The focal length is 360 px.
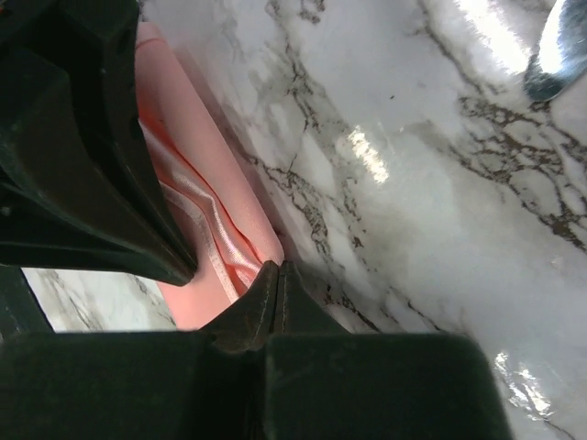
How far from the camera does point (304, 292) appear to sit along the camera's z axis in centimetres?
10.7

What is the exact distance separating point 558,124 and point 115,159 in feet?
0.432

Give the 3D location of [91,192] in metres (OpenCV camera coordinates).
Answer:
(-0.060, -0.009, 0.105)

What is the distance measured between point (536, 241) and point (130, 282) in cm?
21.9

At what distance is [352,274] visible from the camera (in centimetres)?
13.7

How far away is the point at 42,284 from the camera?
1.030 ft

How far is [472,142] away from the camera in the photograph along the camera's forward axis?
10.4cm

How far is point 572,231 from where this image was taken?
9.6 centimetres

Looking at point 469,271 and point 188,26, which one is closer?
point 469,271

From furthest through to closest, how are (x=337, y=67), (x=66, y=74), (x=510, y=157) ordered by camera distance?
(x=337, y=67)
(x=510, y=157)
(x=66, y=74)

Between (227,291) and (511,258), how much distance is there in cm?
11.4

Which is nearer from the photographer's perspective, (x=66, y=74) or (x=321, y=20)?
(x=66, y=74)

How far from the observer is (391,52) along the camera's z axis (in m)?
0.110

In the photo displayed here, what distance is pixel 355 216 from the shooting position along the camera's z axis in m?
0.131

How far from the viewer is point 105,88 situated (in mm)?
100

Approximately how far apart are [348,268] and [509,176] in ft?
0.204

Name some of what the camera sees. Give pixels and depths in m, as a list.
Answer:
- pink cloth (197, 156): 0.151 m

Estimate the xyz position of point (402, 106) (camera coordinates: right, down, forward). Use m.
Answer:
(0.033, -0.036, 0.112)
